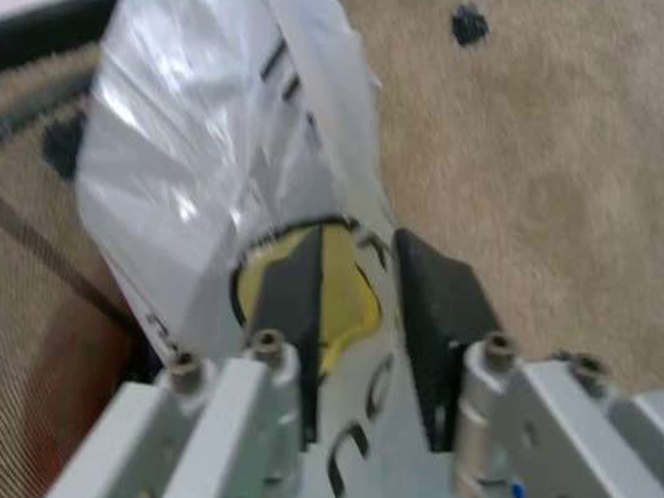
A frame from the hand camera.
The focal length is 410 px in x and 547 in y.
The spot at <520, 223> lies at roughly 51.8 centimetres from the camera.
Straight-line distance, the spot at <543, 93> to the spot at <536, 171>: 9.7 centimetres.
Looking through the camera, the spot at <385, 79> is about 53.9 centimetres away.
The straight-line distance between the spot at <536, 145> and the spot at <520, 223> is 9.5 centimetres.
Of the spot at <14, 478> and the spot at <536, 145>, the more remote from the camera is the spot at <536, 145>.
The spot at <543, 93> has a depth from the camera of 57.6 centimetres.
